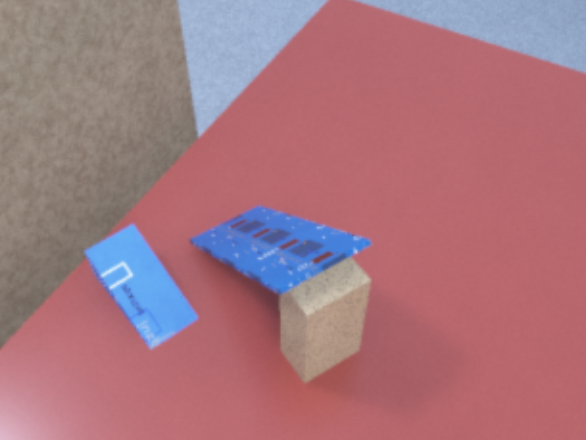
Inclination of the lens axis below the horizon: 51°
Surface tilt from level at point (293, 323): 90°
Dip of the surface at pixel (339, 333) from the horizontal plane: 90°
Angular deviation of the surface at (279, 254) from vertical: 53°
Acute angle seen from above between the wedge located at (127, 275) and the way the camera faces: 39°
